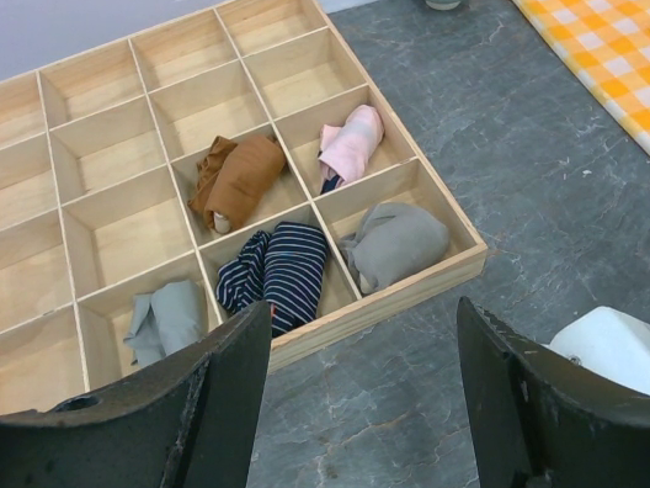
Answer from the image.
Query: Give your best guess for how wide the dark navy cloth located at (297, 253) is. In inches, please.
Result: 1.8
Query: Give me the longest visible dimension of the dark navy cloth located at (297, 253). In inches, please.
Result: 3.9
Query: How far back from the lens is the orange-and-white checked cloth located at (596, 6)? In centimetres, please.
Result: 59.8
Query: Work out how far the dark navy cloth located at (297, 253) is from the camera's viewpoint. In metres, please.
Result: 0.410
